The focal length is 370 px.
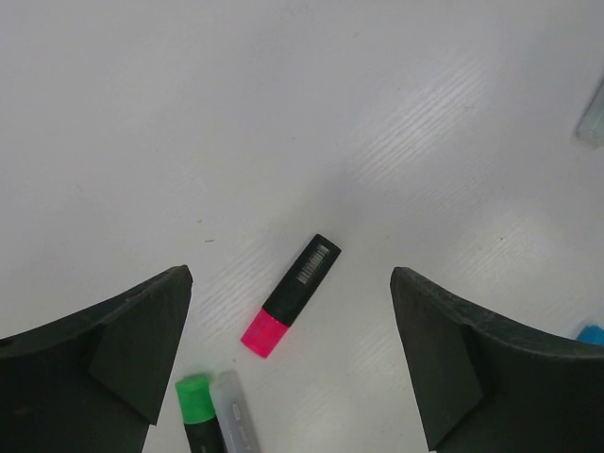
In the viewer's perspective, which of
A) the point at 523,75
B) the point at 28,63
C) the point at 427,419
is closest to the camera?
the point at 427,419

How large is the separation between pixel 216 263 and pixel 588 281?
292mm

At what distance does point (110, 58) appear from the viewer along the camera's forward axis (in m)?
0.30

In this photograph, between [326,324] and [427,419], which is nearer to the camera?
[427,419]

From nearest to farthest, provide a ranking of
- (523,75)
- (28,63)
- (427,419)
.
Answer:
(427,419), (523,75), (28,63)

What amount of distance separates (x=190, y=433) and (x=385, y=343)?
17.0 cm

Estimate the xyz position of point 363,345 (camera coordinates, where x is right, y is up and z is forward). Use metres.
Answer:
(0.047, -0.091, 0.294)

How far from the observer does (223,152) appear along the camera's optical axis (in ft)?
0.98

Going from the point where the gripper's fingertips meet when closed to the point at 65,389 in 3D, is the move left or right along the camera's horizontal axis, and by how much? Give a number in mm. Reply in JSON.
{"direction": "left", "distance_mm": 42}

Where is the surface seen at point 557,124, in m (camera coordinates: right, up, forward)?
(0.195, 0.083, 0.282)

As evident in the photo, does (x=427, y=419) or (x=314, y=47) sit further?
(x=314, y=47)

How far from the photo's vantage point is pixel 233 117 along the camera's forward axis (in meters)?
0.30

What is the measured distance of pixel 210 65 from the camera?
0.30 metres

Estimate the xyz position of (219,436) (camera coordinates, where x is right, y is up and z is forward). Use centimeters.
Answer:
(-6.8, -16.3, 29.1)

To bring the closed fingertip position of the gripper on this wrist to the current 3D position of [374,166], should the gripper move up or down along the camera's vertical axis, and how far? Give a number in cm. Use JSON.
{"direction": "up", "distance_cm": 6.8}

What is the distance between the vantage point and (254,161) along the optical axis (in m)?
0.30

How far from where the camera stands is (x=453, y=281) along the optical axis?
0.29 metres

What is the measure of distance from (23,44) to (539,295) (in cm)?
46.5

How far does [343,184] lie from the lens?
293 mm

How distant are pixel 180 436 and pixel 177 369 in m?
0.06

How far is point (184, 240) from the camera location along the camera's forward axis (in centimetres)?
30.1

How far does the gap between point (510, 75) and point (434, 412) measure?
0.28 metres

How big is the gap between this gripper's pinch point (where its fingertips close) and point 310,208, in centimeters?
15.0

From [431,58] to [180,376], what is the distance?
12.79 inches

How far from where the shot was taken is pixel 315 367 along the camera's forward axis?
29.7 cm

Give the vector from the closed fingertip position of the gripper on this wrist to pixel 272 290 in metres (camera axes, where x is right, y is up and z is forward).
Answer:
(-0.020, -0.031, 0.148)

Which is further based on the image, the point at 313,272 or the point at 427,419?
the point at 313,272
